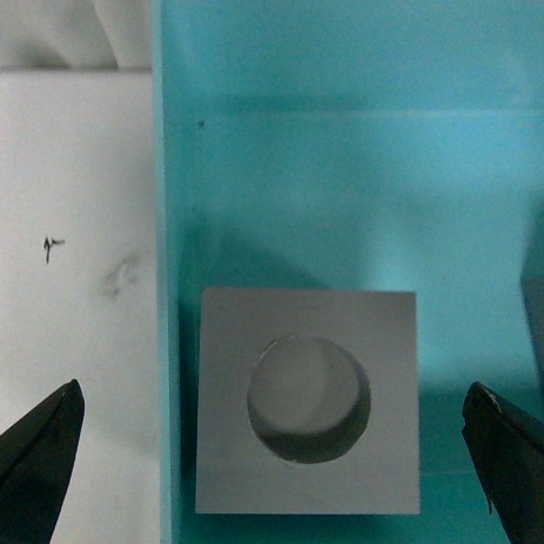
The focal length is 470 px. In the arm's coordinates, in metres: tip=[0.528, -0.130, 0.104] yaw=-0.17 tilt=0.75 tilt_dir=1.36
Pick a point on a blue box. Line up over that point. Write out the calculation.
Blue box: at (350, 146)
Spot straight below the gripper: (229, 391)
Error right in the picture ~ 0.075 m
Error up in the picture ~ 0.146 m
Picture right, in the arm's axes = (cos(yaw), sin(yaw)) = (cos(-0.17), sin(-0.17)) = (0.986, -0.169)
Picture up, in the arm's axes = (-sin(yaw), cos(yaw)) = (0.169, 0.986)
Move = error right * picture right + error up * picture up = 0.075 * (0.986, -0.169) + 0.146 * (0.169, 0.986) = (0.099, 0.131) m
Goal = tip + move = (0.528, -0.130) + (0.099, 0.131) = (0.627, 0.001) m
Distance to move = sqrt(0.099**2 + 0.131**2) = 0.164 m
Lined up before moving (within 0.02 m)? 0.164 >= 0.02, so no
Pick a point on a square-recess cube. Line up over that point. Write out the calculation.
Square-recess cube: at (308, 411)
Spot straight below the gripper: (229, 391)
Error right in the picture ~ 0.034 m
Error up in the picture ~ -0.007 m
Picture right, in the arm's axes = (cos(yaw), sin(yaw)) = (cos(-0.17), sin(-0.17)) = (0.986, -0.169)
Picture up, in the arm's axes = (-sin(yaw), cos(yaw)) = (0.169, 0.986)
Move = error right * picture right + error up * picture up = 0.034 * (0.986, -0.169) + (-0.007) * (0.169, 0.986) = (0.032, -0.013) m
Goal = tip + move = (0.528, -0.130) + (0.032, -0.013) = (0.560, -0.143) m
Distance to move = sqrt(0.032**2 + (-0.013)**2) = 0.035 m
Lined up before moving (within 0.02 m)? 0.035 >= 0.02, so no
